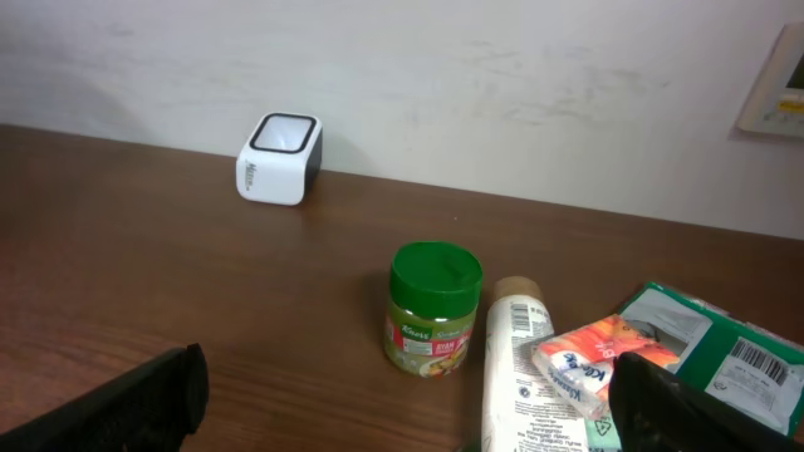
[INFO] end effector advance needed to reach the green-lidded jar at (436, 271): 17.5 centimeters
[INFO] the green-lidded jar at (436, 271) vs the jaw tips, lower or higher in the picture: higher
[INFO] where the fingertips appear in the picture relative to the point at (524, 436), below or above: above
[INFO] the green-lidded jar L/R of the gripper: right
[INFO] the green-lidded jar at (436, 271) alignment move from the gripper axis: right: 2.6 centimeters; down: 7.8 centimeters
